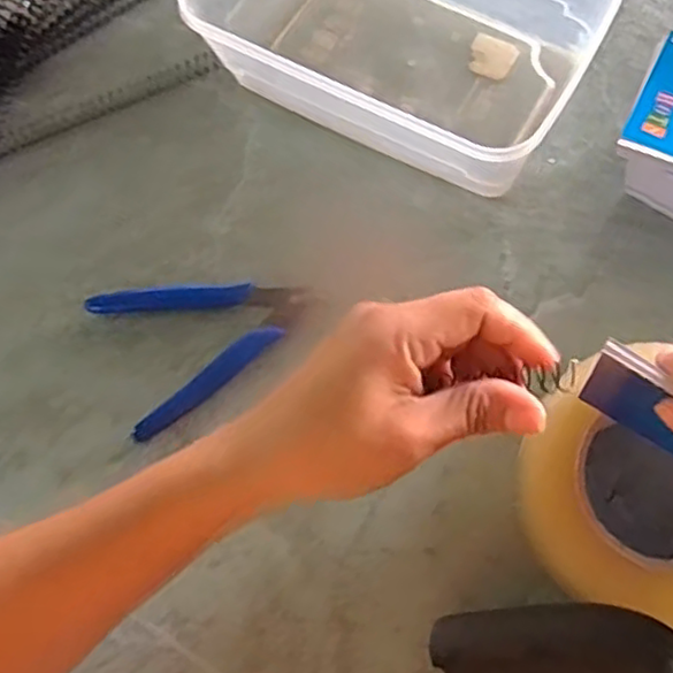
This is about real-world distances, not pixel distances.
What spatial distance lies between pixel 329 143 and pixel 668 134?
0.693ft

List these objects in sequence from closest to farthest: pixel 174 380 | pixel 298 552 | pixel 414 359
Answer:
pixel 414 359 → pixel 298 552 → pixel 174 380

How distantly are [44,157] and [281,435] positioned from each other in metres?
0.316

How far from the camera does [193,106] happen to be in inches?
20.02

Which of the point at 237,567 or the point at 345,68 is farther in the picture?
the point at 345,68

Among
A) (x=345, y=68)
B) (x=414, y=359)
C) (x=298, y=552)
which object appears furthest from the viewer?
(x=345, y=68)

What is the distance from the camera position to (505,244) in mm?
436

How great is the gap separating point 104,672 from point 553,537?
0.758ft

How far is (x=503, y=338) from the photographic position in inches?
11.05

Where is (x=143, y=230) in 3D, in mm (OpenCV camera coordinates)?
(-112, -66, 484)

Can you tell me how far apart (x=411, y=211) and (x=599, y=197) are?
11.7 centimetres

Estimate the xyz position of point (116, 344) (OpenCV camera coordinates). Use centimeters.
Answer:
(-11.9, 0.3, 46.2)

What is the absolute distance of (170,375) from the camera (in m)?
0.446

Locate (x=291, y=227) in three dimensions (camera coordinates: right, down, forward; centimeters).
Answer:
(-2.4, -6.8, 46.9)

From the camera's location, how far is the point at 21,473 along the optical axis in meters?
0.447

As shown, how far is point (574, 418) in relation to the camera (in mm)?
349

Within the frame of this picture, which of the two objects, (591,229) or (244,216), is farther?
(244,216)

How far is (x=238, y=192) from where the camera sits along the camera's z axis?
1.590ft

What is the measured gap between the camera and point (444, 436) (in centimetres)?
27.9

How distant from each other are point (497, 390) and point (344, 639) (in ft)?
0.569

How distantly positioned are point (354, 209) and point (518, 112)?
0.405 feet

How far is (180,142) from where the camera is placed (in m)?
0.500

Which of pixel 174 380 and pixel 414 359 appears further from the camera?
pixel 174 380
